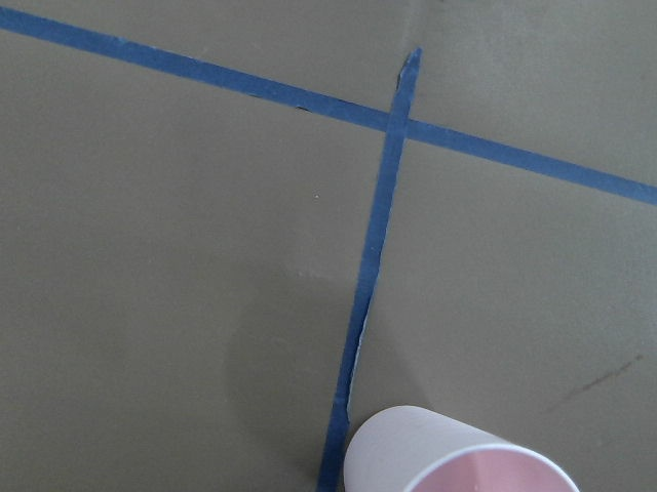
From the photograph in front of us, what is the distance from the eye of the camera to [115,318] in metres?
0.210

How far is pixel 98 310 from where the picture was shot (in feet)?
0.686

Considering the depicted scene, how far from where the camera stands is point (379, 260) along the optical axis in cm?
23.3

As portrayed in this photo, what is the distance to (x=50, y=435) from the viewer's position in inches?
8.00

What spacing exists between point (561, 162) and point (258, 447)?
0.211m

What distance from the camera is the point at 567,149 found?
10.05 inches

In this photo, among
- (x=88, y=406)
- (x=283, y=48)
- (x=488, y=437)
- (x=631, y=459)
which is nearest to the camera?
(x=488, y=437)

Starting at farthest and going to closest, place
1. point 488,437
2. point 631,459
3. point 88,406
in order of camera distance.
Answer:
point 631,459
point 88,406
point 488,437

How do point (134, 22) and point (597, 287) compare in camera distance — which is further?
point (597, 287)

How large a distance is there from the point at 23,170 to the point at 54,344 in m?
0.077

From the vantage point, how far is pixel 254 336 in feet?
0.724

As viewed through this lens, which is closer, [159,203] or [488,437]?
[488,437]

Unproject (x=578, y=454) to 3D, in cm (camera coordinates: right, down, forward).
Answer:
(13.0, 10.7, 24.7)

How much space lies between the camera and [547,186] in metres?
0.252

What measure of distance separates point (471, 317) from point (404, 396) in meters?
0.052

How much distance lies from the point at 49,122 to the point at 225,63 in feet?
0.269

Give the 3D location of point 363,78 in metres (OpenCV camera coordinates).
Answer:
(0.017, -0.084, 0.236)

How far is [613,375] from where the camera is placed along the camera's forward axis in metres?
0.253

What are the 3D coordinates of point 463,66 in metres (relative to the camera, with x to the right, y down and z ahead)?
(0.069, -0.095, 0.247)

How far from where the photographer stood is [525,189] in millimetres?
249

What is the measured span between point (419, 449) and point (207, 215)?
133mm

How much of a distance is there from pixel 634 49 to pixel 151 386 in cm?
30.9

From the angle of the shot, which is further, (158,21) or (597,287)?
(597,287)
